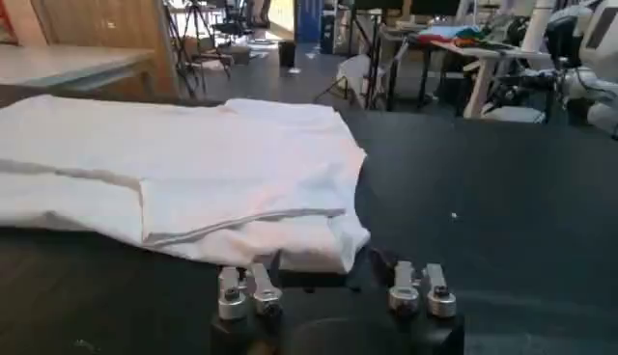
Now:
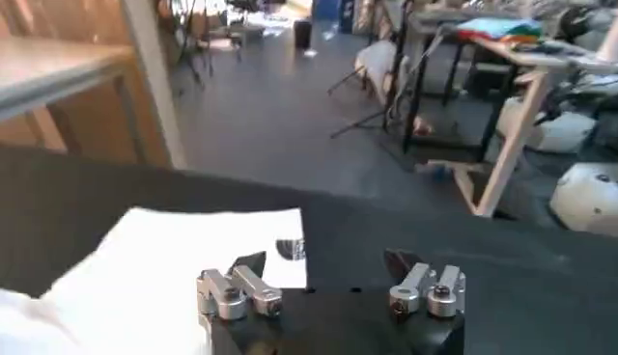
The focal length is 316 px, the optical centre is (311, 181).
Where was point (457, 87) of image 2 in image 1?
[429, 93]
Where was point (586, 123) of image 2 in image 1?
[535, 114]
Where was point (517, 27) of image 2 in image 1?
[464, 30]
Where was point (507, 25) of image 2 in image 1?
[457, 29]
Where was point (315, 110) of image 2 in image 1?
hidden
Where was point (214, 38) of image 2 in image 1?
[205, 59]
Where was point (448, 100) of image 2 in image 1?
[422, 105]
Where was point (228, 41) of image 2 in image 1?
[217, 62]
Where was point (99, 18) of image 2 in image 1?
[122, 31]
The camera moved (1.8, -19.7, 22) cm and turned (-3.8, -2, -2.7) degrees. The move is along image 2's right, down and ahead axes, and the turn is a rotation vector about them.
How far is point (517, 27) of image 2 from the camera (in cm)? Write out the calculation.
Match in image 1: (464, 30)
Lens distortion: small
Without the rotation = (464, 30) rotated by (3.8, 2, 2.7) degrees = (491, 8)
Shift in x = 491 - 517 = -26 px
Pixels from centre = 491 - 311 = 180 px
Depth = (focal length * move right - pixels from centre * move ahead) / shift = (316 * 1.8 - 180 * 22) / (-26) = (568.8 - 3960) / (-26) = -3391.2 / (-26) = 130.4 cm
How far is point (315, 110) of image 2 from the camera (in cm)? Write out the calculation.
Match in image 1: hidden, so can't triangulate
Depth by eye ~ 283.8 cm
